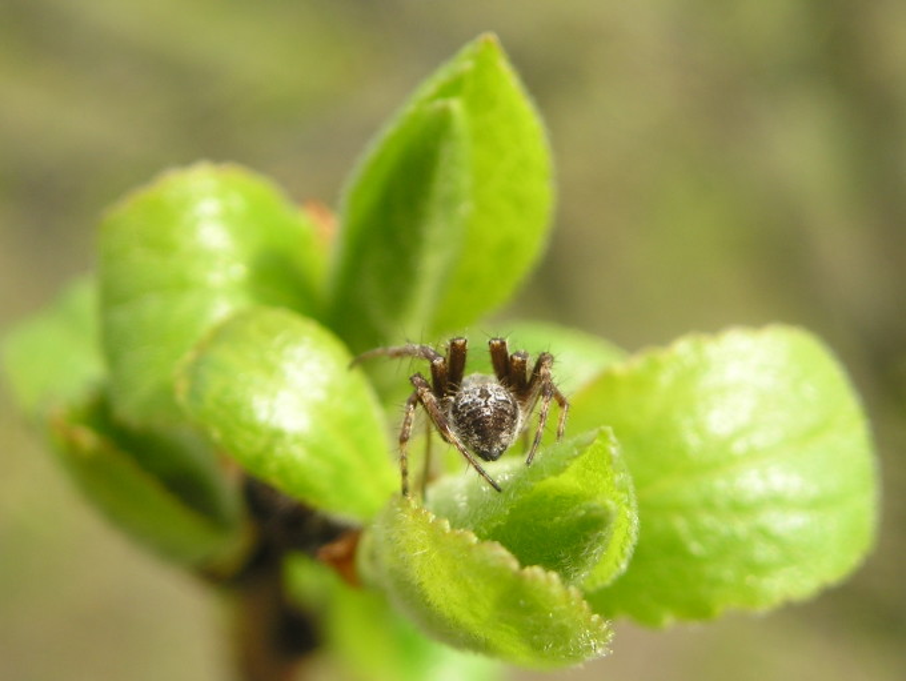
the depth at the spider @ (476, 401)? around 2.2 inches
Any idea how far the spider @ (476, 401) is from the green leaf @ (445, 207)? around 0.3 inches
So how far away from us is point (131, 399) in this picture? around 2.3 inches
